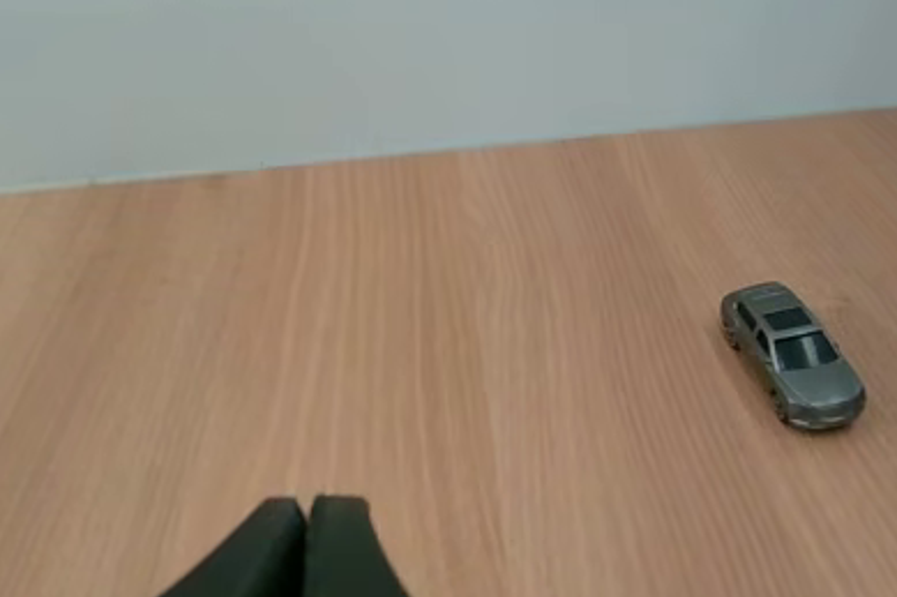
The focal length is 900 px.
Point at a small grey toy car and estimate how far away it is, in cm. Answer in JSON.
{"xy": [817, 395], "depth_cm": 28.7}
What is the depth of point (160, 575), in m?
0.271
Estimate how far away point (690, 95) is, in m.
0.474
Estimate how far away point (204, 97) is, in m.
0.467
